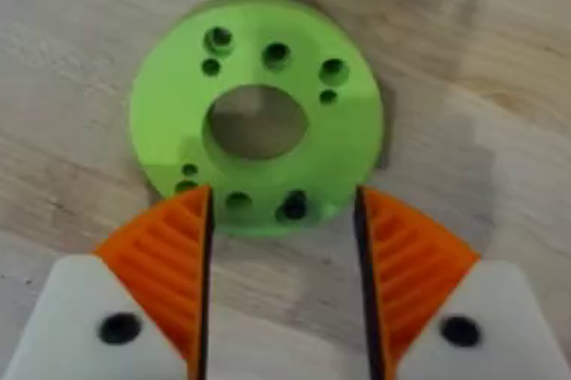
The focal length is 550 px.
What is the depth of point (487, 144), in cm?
21.6
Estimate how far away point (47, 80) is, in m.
0.200
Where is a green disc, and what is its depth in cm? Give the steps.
Pixel: (254, 39)
Endpoints: (152, 51), (366, 178)
Span in the image = sqrt((366 - 152)^2 + (178 - 51)^2) = 249 px
Physical span ≈ 8.5 cm
Distance from the camera = focal length * physical span / span in the image = 550 * 8.5 / 249 = 18.8 cm
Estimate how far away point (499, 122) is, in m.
0.211
